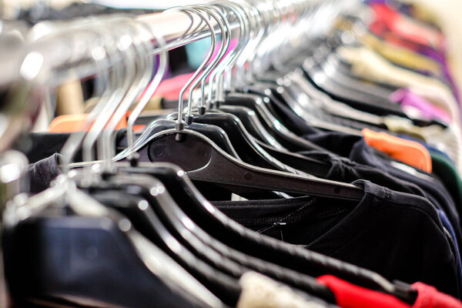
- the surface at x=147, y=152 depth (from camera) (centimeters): 78.2
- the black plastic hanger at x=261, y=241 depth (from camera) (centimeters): 68.2
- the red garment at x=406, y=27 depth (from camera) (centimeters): 181.9
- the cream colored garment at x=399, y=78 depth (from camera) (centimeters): 127.0
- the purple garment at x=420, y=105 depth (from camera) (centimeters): 113.5
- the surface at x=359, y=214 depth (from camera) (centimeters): 75.5
